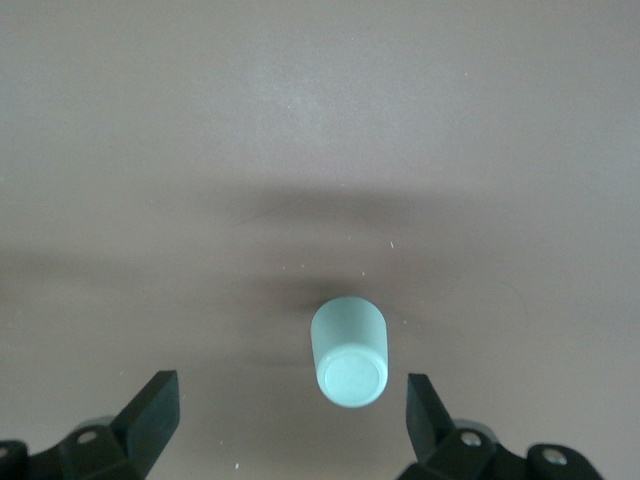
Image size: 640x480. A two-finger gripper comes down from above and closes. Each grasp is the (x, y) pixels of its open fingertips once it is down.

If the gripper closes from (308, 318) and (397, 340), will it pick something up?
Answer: No

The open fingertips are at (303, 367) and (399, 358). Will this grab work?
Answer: Yes

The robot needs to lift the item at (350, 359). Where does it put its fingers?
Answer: [[304, 356], [395, 350]]

